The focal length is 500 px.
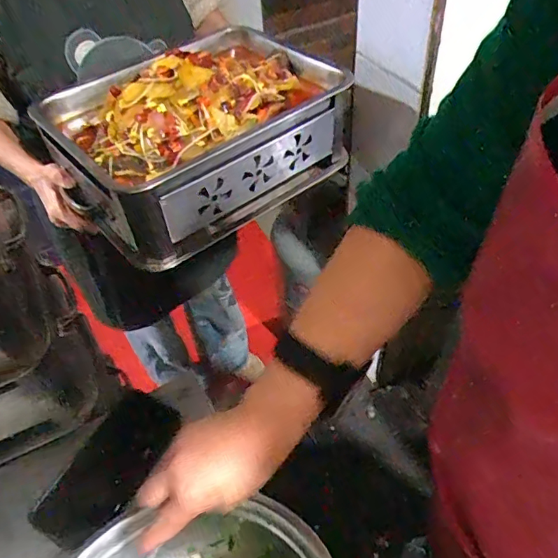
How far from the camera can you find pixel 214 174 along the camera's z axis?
623mm

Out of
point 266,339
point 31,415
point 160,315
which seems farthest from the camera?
point 266,339

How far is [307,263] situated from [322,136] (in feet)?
2.235

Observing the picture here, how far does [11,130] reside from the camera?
0.819 meters

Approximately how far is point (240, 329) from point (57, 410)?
1024 millimetres

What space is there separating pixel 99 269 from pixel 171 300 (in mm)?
228

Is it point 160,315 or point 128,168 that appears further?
point 160,315

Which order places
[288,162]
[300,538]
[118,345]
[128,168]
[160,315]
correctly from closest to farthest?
[300,538]
[128,168]
[288,162]
[160,315]
[118,345]

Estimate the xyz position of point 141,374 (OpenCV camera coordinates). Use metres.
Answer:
(-0.446, 0.308, 1.625)

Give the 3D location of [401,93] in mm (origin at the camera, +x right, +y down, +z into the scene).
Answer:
(198, -299, 811)

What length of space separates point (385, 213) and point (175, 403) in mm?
359

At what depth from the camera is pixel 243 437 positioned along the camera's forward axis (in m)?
0.387

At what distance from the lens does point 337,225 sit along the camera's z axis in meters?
1.342

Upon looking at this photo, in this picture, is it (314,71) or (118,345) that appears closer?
(314,71)

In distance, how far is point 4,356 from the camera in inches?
18.34

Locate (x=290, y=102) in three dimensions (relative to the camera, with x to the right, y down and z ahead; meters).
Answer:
(0.016, -0.257, 0.732)

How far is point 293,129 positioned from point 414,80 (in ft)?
0.842

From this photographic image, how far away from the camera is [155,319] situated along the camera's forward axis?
1.160 m

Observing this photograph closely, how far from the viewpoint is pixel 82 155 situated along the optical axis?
61.0cm

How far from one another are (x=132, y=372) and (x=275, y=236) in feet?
2.257

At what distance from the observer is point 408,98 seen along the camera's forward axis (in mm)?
822

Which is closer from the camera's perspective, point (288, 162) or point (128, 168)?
point (128, 168)

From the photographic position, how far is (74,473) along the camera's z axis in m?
0.537
